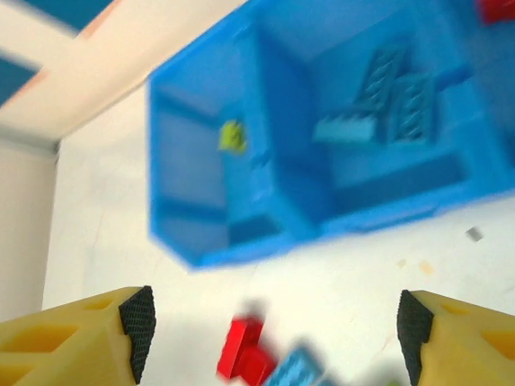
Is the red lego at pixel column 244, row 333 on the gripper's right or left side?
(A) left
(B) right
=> (A)
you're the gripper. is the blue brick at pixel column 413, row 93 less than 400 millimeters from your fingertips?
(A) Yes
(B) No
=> (A)
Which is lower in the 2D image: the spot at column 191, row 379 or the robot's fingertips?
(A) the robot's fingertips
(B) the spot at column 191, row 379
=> (B)
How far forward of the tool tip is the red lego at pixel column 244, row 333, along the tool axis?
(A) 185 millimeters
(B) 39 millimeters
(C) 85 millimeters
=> (A)
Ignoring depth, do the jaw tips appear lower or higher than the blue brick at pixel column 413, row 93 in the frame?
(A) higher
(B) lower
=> (B)
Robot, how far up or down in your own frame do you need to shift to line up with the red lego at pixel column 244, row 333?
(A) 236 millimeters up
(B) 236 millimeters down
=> (B)
